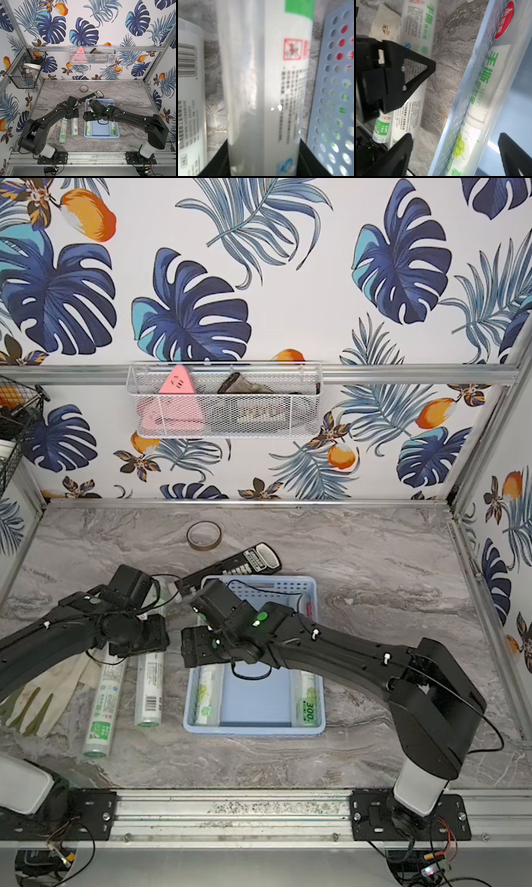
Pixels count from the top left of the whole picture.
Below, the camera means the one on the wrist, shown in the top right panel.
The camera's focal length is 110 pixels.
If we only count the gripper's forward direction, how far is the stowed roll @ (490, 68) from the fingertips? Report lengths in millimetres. 81
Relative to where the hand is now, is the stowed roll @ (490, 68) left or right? right
